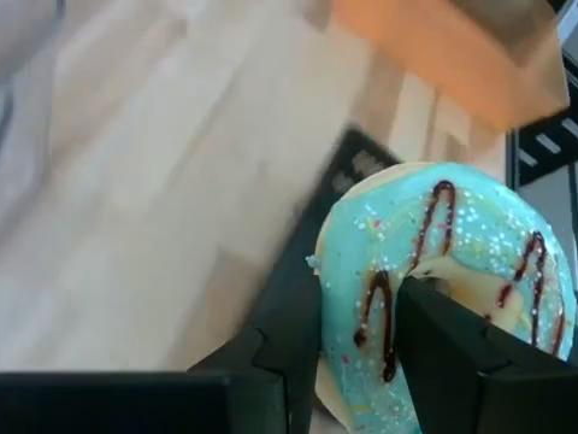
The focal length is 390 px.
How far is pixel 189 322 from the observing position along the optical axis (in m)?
0.21

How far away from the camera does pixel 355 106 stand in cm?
33.3

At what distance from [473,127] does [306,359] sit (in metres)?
0.40

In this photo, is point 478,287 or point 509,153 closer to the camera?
point 478,287

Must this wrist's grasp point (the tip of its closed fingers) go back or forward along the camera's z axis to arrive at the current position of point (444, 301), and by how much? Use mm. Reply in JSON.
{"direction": "back", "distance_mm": 25}

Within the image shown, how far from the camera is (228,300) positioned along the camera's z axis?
0.735 ft

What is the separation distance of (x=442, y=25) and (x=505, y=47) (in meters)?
0.21

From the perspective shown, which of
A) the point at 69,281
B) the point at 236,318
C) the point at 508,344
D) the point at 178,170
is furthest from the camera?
the point at 178,170

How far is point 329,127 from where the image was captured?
310mm

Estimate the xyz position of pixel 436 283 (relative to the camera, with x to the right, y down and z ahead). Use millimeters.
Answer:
(41, 19, 105)

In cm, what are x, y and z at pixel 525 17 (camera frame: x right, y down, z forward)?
(29.7, -25.1, 46.3)

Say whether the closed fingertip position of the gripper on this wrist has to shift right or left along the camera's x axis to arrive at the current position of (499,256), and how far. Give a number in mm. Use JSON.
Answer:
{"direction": "right", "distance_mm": 36}

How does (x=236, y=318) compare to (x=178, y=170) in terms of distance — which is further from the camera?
(x=178, y=170)

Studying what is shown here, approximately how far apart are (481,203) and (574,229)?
2306mm

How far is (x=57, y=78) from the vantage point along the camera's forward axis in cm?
23.4

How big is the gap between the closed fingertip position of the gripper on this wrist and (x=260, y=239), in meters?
0.14

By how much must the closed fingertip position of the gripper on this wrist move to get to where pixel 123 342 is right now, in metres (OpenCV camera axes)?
(-0.100, 0.041, 0.087)

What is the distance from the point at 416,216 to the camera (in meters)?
0.10

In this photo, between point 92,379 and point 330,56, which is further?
point 330,56

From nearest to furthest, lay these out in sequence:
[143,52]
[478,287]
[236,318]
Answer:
1. [478,287]
2. [236,318]
3. [143,52]

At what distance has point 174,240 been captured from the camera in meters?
0.23

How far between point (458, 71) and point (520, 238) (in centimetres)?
32.7

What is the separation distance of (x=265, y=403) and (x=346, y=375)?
5.2 cm

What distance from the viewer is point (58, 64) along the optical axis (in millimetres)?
238

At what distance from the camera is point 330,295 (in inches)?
3.70

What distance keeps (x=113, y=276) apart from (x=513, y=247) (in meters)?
0.18

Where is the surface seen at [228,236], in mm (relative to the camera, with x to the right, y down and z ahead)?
(-36, 12, 239)
